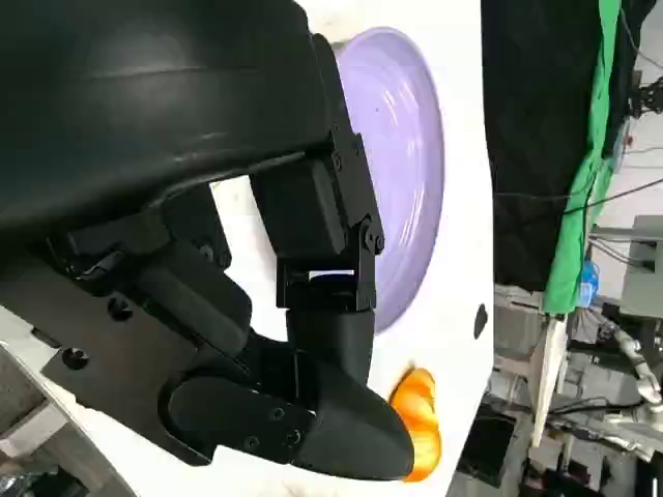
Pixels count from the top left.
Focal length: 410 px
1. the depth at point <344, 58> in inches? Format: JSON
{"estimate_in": 10}
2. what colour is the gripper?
Black
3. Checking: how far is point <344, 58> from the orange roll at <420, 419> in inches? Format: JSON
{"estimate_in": 14}
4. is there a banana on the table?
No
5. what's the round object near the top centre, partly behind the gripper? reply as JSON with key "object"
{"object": "plate"}
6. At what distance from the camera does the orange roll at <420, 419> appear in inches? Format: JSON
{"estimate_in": 16}
